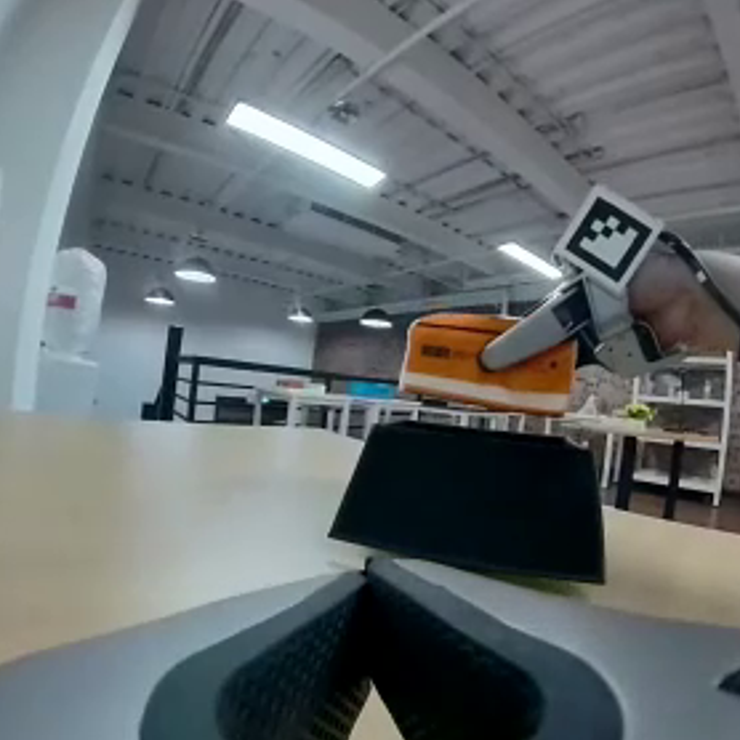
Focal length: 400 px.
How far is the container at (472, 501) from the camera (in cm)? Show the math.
Physical size ≈ 19.6 cm
Opposite edges: (349, 485), (601, 512)
Apparent size = √((601 - 349)² + (512 - 485)²) = 253 px
Distance from the camera = focal length × physical size / apparent size = 400 × 19.6 / 253 = 31.0 cm
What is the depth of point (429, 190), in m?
3.639
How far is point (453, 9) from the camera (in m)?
1.354
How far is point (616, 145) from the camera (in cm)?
250.7
